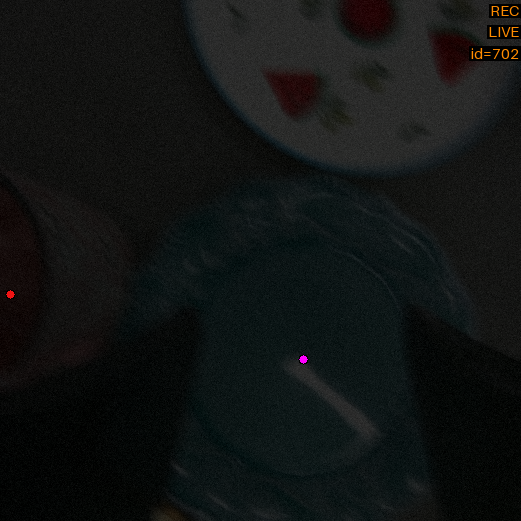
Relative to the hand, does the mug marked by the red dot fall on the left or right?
Left.

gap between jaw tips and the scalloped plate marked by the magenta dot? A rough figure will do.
4 inches.

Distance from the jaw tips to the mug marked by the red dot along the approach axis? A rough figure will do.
2 inches.

